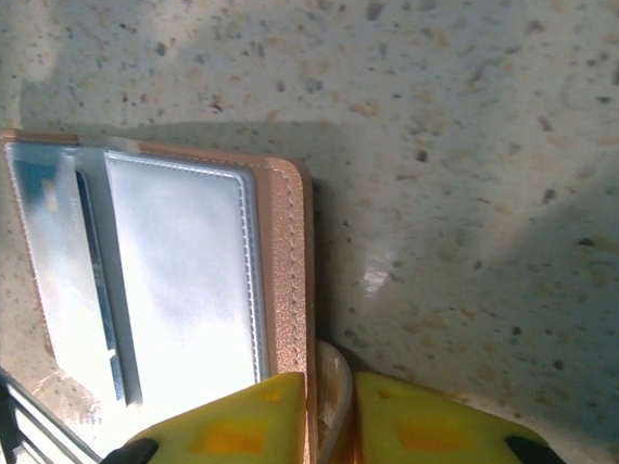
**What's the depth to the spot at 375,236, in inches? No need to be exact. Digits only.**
3

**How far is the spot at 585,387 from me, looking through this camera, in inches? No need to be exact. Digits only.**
3

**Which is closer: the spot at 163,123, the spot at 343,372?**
spot at 343,372

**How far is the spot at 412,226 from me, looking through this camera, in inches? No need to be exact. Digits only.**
3

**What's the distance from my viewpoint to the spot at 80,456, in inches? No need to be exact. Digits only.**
9

